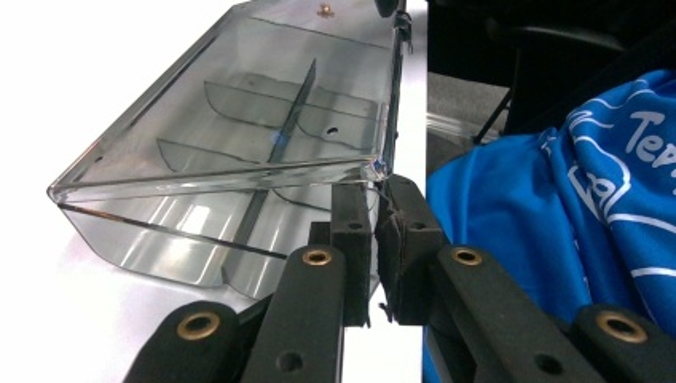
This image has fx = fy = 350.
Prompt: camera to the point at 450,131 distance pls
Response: Approximately 125.2 cm

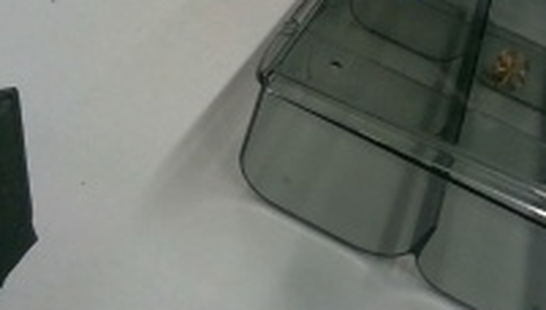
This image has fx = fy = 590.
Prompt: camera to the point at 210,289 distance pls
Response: Approximately 16.9 cm

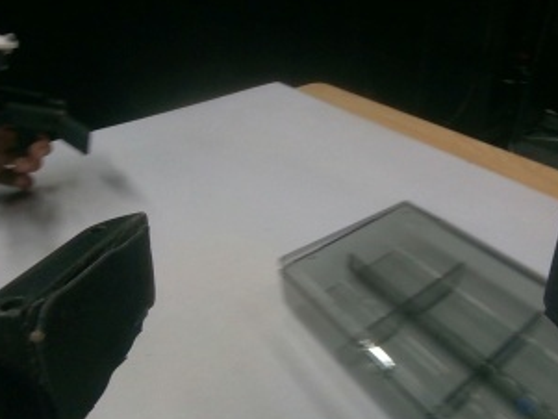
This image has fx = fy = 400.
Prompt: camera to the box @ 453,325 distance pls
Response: Approximately 27.1 cm

